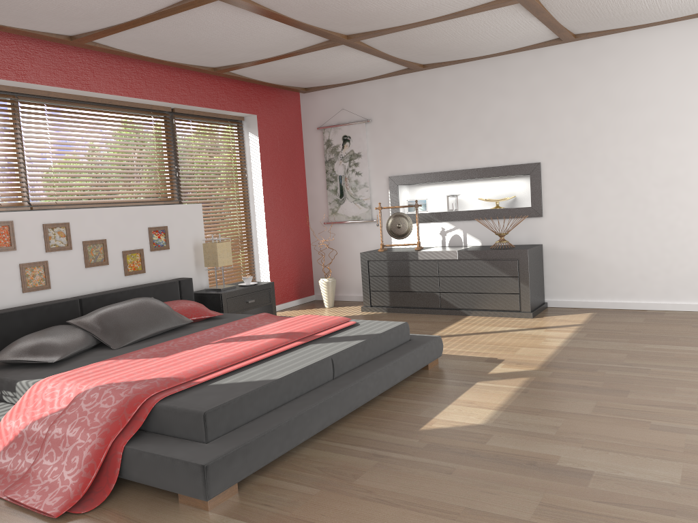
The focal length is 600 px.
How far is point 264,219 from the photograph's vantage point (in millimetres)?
6443

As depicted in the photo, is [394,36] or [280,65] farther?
[280,65]

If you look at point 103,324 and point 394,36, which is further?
point 394,36

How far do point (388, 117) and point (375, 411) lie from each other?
400 cm

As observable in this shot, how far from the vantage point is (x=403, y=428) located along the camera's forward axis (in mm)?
2926

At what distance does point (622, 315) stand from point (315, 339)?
2.96 meters

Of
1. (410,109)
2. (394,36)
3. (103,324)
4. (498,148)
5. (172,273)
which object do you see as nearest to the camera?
(103,324)

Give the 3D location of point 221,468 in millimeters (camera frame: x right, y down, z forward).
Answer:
(-474, 775, 2256)

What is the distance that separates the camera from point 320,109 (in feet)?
22.5

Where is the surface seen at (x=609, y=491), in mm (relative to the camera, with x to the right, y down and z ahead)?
(938, 830, 2180)

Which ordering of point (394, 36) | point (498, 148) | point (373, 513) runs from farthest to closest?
1. point (498, 148)
2. point (394, 36)
3. point (373, 513)

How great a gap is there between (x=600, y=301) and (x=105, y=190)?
14.6 feet

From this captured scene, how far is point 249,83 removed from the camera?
6.24 metres

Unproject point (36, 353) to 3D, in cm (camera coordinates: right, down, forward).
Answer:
(-175, 52, 338)

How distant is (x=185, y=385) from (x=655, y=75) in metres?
4.59

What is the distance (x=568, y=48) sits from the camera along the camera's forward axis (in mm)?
5415

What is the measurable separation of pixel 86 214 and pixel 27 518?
2.72 metres

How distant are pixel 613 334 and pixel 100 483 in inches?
144

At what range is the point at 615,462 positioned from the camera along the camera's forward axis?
2.40 m

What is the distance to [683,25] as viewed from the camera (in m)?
4.94

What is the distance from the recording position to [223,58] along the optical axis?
485 centimetres

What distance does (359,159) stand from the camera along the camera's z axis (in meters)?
6.65

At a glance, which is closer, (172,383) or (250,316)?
(172,383)
